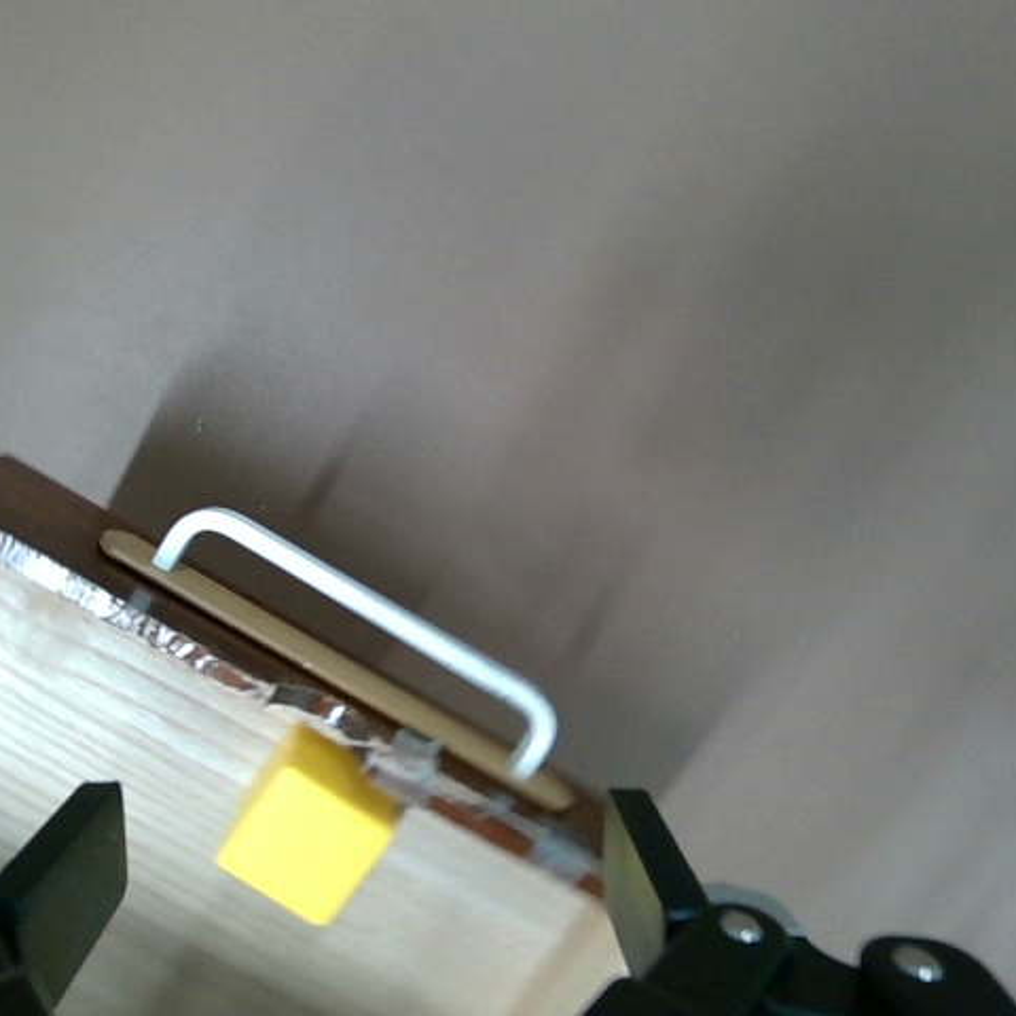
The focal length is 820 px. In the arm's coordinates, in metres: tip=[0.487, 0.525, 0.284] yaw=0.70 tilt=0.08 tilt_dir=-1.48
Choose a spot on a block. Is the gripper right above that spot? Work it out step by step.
Block: at (316, 824)
Spot straight below the gripper: (426, 523)
Error right in the image: about -0.036 m
Error up in the image: about -0.081 m
Image right, in the arm's axes = (cos(yaw), sin(yaw)) = (cos(0.70), sin(0.70)) = (0.765, 0.644)
Image up, in the arm's axes = (-sin(yaw), cos(yaw)) = (-0.644, 0.765)
Move = error right * image right + error up * image up = -0.036 * (0.765, 0.644) + (-0.081) * (-0.644, 0.765) = (0.025, -0.085) m
Target = tip + move = (0.487, 0.525) + (0.025, -0.085) = (0.512, 0.440) m
Length of the move = sqrt(0.025^2 + (-0.085)^2) = 0.089 m
Lined up (within 0.02 m)? 0.089 >= 0.02, so no
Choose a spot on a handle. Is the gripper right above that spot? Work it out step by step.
Handle: at (248, 534)
Spot straight below the gripper: (426, 523)
Error right in the image: about -0.060 m
Error up in the image: about 0.025 m
Image right, in the arm's axes = (cos(yaw), sin(yaw)) = (cos(0.70), sin(0.70)) = (0.765, 0.644)
Image up, in the arm's axes = (-sin(yaw), cos(yaw)) = (-0.644, 0.765)
Move = error right * image right + error up * image up = -0.060 * (0.765, 0.644) + 0.025 * (-0.644, 0.765) = (-0.062, -0.020) m
Target = tip + move = (0.487, 0.525) + (-0.062, -0.020) = (0.425, 0.505) m
Length of the move = sqrt((-0.062)^2 + (-0.020)^2) = 0.065 m
Lined up (within 0.02 m)? 0.065 >= 0.02, so no
